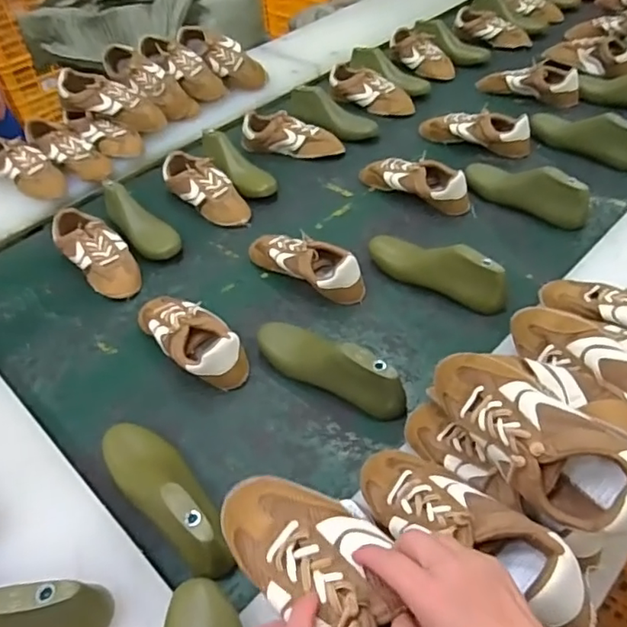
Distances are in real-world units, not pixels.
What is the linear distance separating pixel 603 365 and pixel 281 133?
832mm

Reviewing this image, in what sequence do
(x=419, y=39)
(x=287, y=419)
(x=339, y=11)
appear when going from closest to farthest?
1. (x=287, y=419)
2. (x=419, y=39)
3. (x=339, y=11)

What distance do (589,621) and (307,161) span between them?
3.294ft

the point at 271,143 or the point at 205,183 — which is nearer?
the point at 205,183

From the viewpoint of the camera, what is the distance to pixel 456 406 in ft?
1.850

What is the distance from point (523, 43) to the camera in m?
1.505

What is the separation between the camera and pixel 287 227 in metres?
1.045

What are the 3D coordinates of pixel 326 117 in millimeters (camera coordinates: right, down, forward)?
(28, -435, 1247)

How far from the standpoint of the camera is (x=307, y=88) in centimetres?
129.9

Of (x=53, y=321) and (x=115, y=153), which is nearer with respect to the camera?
(x=53, y=321)

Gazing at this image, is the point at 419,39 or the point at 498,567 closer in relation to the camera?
the point at 498,567

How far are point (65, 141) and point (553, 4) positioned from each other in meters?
1.409

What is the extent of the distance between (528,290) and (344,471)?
42.6 cm

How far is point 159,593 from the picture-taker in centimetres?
58.1

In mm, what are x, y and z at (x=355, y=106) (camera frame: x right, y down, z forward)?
(100, -498, 1352)

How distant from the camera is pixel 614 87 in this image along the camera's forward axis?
1244 millimetres

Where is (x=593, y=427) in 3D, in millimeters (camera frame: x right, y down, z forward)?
(241, 98, 484)

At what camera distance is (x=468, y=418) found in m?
0.545

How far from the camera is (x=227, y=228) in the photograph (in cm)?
106.8

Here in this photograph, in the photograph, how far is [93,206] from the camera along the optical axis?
1162 millimetres

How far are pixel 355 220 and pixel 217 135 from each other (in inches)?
14.02

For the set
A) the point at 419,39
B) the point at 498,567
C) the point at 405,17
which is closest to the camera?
the point at 498,567

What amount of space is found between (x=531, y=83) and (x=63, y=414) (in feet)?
3.871
